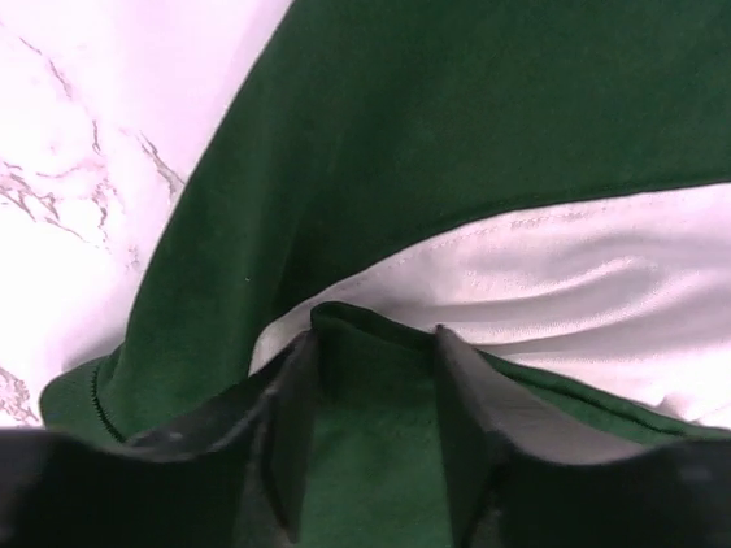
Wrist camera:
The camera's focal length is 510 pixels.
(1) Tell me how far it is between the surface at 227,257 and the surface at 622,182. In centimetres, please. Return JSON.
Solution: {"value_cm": 11.7}
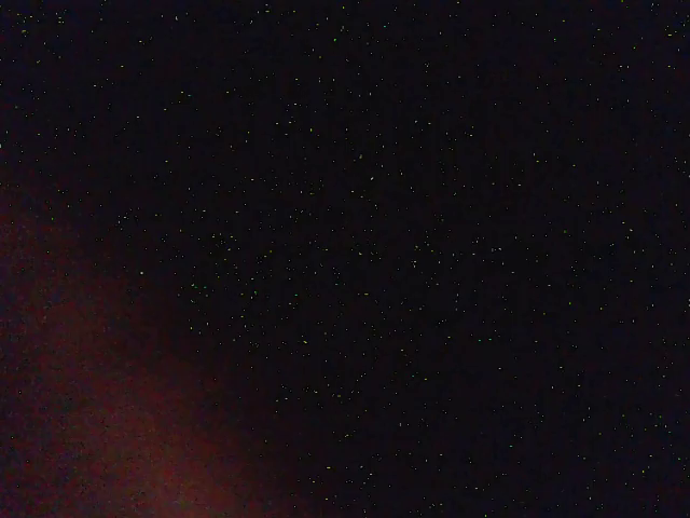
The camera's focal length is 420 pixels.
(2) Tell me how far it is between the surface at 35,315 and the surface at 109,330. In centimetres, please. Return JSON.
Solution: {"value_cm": 0.2}
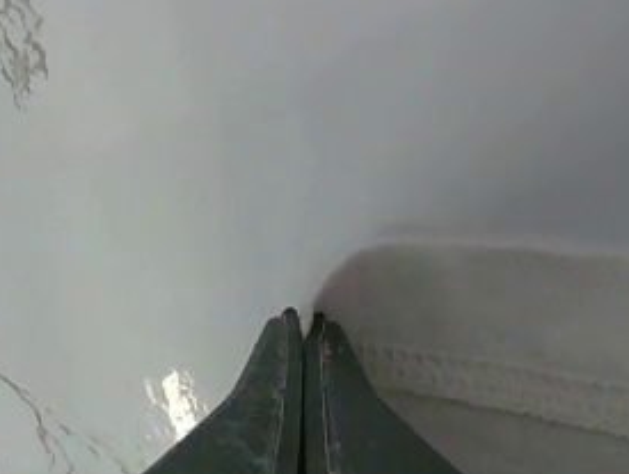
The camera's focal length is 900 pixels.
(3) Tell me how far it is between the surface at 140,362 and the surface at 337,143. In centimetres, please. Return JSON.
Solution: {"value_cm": 6.1}
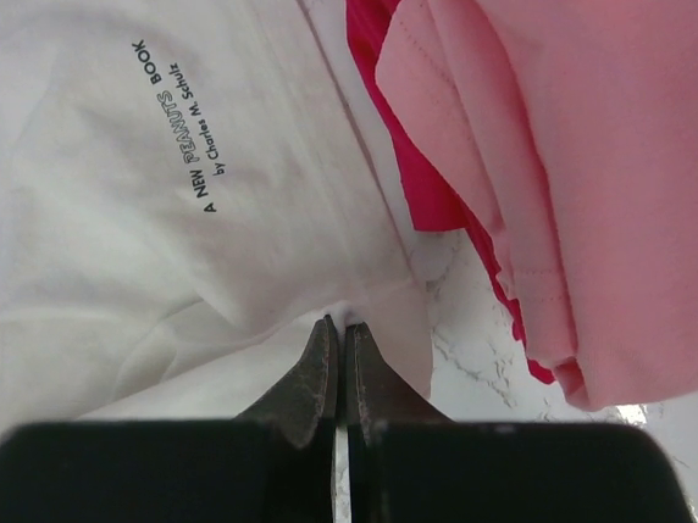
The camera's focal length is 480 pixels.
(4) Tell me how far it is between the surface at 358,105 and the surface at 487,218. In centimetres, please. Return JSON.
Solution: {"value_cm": 8.7}
